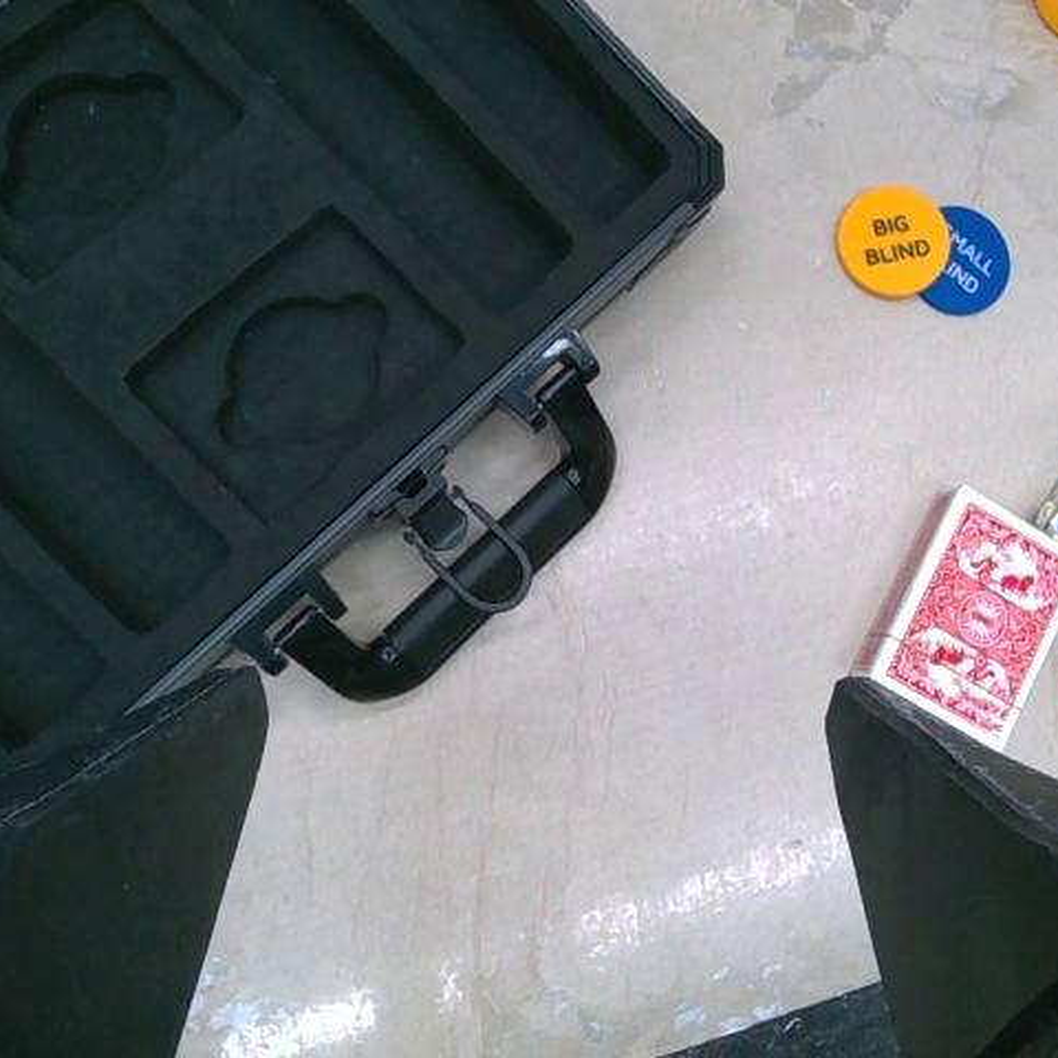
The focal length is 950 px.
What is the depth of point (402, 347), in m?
0.329
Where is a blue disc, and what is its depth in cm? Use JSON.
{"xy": [973, 285], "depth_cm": 41.7}
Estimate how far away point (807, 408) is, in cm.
40.2
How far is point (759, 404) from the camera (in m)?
0.399
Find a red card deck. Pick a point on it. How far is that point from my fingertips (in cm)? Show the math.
Where the fingertips would meet: pixel (544, 690), depth ≈ 14.8 cm
Red card deck: pixel (973, 611), depth ≈ 38.7 cm
Forward = object depth − fingertip depth = 38.7 − 14.8 = 23.9 cm
Right of the fingertips ≈ 16.3 cm
Down from the fingertips ≈ 0.8 cm
Straight-line distance = √(forward² + right² + down²) = √(23.9² + 16.3² + 0.8²) = 28.9 cm
